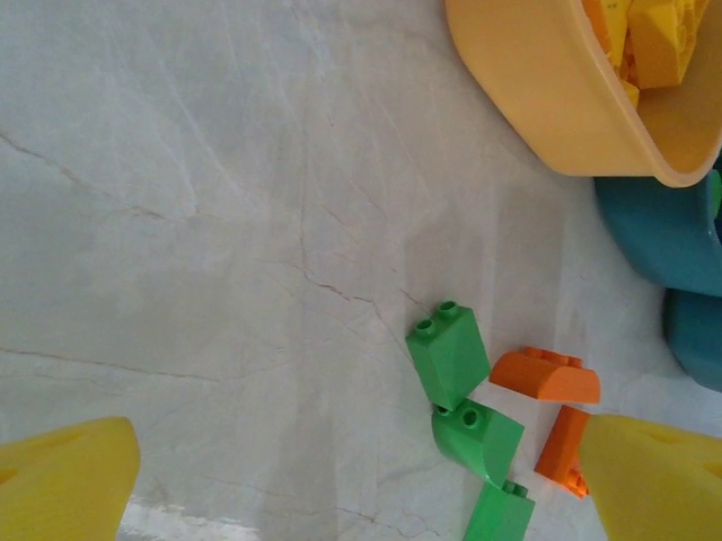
If the arm must approach the green lego located at (447, 349) from the side without crossing over the yellow lego located at (662, 25) in the image, should it come from the right or left?

Left.

If a hook dragged the curved orange lego located at (543, 374) horizontally until it reached the nearer side edge of the picture, would it move right or left?

Right.

Sweeping a sheet leftward across the whole view, which ends up covered last: the curved orange lego located at (543, 374) or the yellow lego located at (662, 25)?

The curved orange lego.

After applying np.flipud to the image, which would appear lower, the yellow lego located at (662, 25) or the green lego located at (447, 349)?

The yellow lego.

Were the photo printed and hung upside down on a wall, which of the yellow lego located at (662, 25) or the curved orange lego located at (543, 374) would be seen nearer the floor?

The yellow lego.

